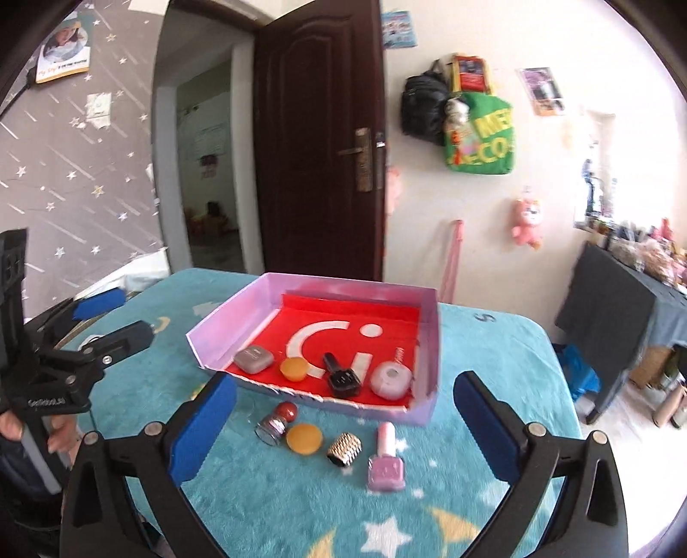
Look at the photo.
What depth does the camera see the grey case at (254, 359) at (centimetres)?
33.0 centimetres
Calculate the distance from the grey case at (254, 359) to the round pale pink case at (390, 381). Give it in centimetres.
17.7 centimetres
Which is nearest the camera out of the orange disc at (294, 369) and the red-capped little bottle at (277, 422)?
The red-capped little bottle
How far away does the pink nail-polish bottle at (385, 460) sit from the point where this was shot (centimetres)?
20.6 centimetres
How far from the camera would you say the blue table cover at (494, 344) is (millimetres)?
374 millimetres
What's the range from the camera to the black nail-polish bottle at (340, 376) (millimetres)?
308 millimetres
